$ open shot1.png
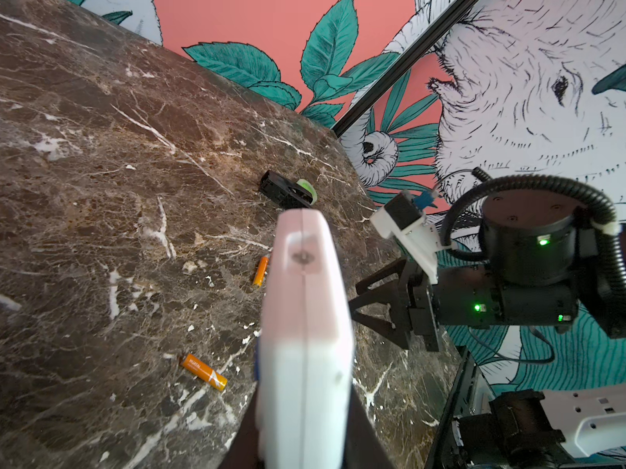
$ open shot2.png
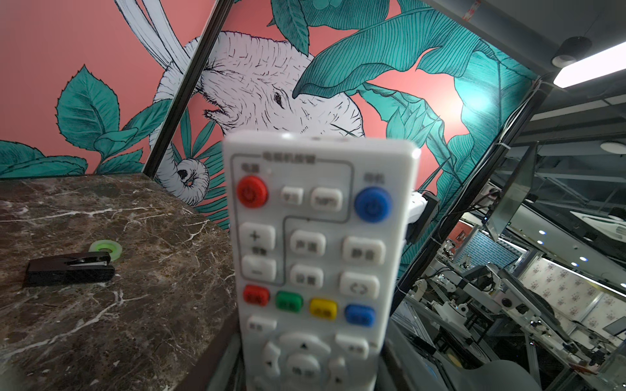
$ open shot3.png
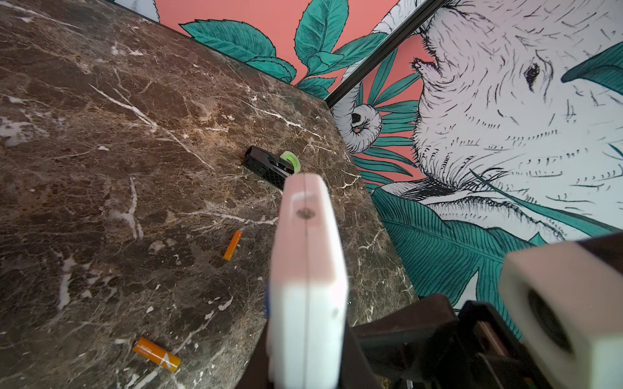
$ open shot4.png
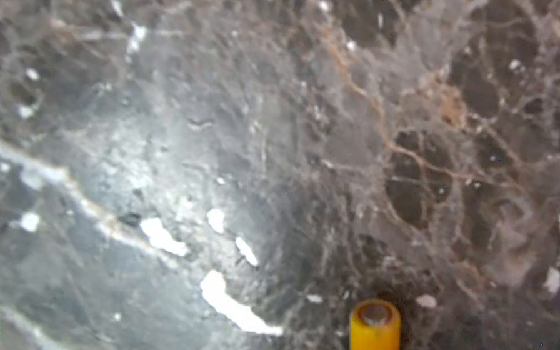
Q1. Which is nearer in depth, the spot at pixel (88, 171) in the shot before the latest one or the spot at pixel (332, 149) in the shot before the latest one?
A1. The spot at pixel (88, 171) in the shot before the latest one

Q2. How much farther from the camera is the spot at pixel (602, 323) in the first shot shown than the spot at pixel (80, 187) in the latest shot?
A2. 12.2 cm

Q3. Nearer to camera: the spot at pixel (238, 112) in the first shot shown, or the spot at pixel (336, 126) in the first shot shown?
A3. The spot at pixel (238, 112) in the first shot shown

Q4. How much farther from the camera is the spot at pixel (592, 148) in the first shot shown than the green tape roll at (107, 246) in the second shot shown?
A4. 12.2 cm

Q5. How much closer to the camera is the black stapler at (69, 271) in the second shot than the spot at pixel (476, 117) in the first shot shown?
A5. 34.1 cm

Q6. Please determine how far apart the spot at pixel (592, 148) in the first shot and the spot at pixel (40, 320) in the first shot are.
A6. 91.0 cm

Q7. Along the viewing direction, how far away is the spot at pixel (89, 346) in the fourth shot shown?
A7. 11.1 cm

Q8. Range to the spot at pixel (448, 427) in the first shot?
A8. 46.6 cm

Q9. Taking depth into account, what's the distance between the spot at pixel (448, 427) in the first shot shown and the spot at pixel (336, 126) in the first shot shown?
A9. 80.8 cm

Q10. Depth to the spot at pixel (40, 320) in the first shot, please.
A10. 17.6 cm

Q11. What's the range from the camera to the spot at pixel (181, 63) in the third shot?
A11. 39.2 cm

